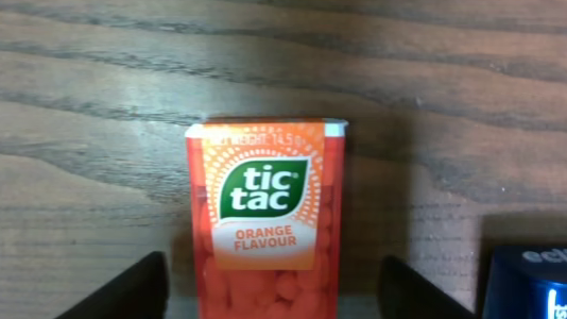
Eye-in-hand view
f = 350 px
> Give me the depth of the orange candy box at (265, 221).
The camera is 8 centimetres from the orange candy box at (265, 221).
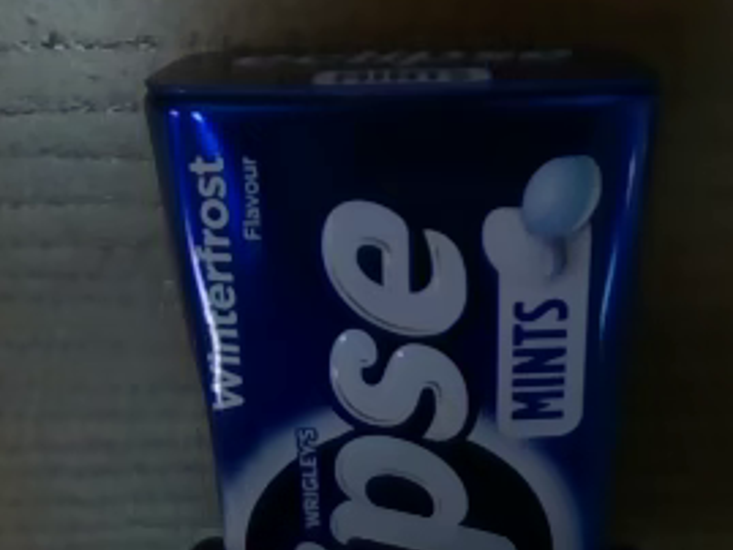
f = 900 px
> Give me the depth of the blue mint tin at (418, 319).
The camera is 7 centimetres from the blue mint tin at (418, 319).
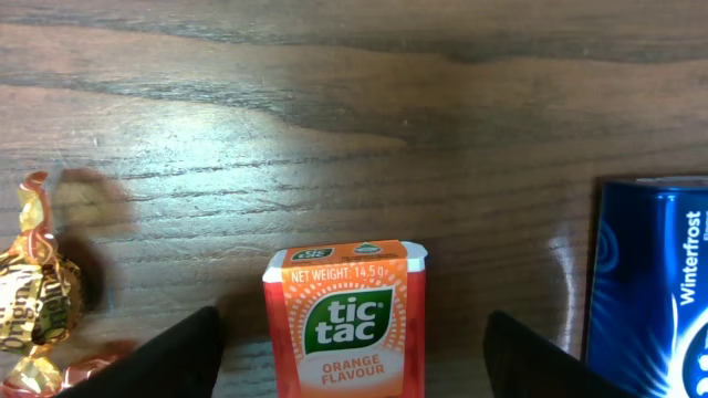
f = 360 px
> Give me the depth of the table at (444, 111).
The camera is 10 centimetres from the table at (444, 111).
